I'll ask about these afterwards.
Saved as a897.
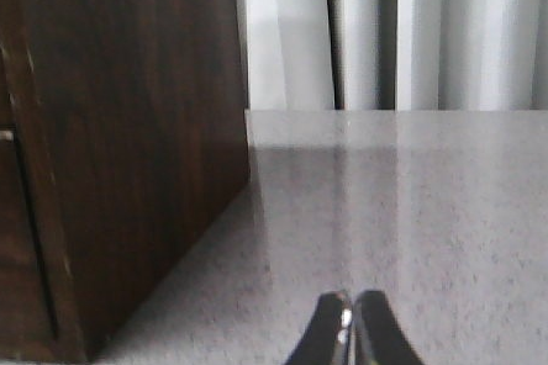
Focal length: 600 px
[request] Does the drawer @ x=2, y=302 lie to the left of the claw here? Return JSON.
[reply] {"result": true}
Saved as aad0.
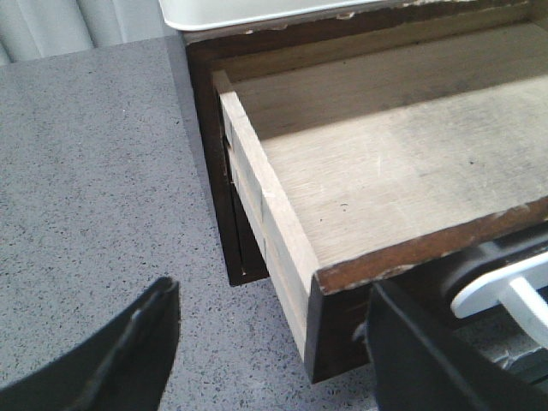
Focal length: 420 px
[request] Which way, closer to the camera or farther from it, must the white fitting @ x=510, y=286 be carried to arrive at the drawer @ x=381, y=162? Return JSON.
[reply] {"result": "farther"}
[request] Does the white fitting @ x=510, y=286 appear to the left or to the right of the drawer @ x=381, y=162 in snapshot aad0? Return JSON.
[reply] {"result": "right"}
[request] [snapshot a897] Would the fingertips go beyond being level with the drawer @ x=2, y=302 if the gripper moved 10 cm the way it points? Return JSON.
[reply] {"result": false}
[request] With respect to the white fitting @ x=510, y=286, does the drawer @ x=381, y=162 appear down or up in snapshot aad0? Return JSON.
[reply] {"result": "up"}
